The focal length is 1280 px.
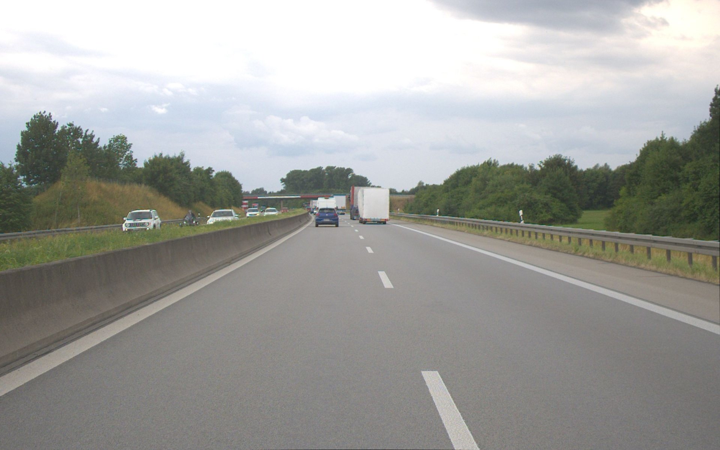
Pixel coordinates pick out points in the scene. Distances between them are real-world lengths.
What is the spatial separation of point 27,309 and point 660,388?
21.4 ft

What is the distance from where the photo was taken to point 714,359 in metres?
12.5

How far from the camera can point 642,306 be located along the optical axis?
61.4 feet

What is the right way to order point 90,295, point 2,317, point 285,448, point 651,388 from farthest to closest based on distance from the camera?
point 90,295
point 2,317
point 651,388
point 285,448

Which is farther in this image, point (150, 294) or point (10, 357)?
point (150, 294)

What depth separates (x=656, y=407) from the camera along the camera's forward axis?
963 centimetres

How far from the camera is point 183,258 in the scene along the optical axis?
2504 centimetres

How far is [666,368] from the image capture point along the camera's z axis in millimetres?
11794

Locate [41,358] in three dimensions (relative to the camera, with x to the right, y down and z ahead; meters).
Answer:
(-3.08, 1.34, 12.53)

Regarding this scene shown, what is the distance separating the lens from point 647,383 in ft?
35.8

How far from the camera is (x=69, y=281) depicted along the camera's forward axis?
50.2 ft

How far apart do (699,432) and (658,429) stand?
0.92ft

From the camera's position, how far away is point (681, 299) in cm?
2020

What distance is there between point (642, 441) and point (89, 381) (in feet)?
16.0

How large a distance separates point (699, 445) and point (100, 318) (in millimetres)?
9614

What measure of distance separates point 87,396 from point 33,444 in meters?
1.91

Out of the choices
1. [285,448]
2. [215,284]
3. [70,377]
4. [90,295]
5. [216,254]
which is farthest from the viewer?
[216,254]

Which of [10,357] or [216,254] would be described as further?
[216,254]

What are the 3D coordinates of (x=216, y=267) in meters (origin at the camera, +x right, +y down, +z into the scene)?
(-3.15, 1.03, 28.60)

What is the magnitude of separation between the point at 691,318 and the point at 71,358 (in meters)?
8.40

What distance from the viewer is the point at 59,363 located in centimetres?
1216

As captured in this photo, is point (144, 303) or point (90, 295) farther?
point (144, 303)

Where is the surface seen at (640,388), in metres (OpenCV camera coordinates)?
(2.33, 1.37, 10.59)
